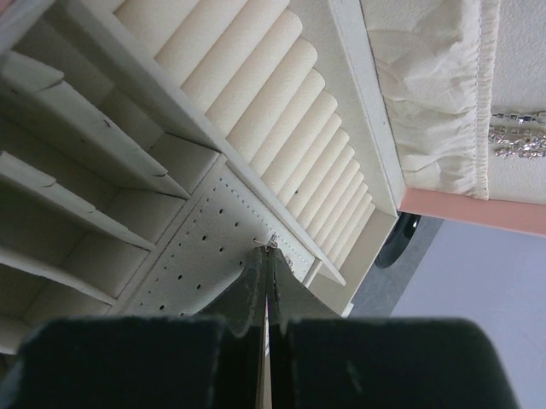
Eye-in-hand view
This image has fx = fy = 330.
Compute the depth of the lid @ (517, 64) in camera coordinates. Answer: about 135 mm
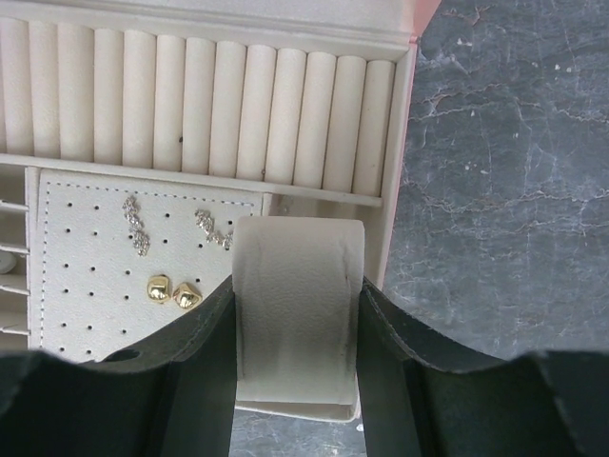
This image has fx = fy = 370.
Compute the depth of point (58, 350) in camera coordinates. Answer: about 174 mm
